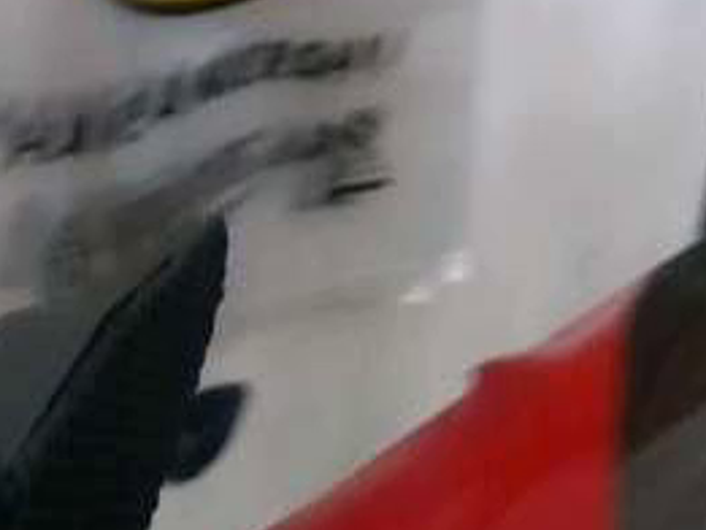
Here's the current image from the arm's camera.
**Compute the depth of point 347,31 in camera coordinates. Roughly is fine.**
45 centimeters

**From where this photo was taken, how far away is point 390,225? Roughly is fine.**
53 centimeters

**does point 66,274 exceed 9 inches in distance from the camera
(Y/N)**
Y

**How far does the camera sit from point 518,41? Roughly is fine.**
55 centimeters

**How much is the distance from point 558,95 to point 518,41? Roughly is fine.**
6 centimeters

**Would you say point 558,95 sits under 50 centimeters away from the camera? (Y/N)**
N

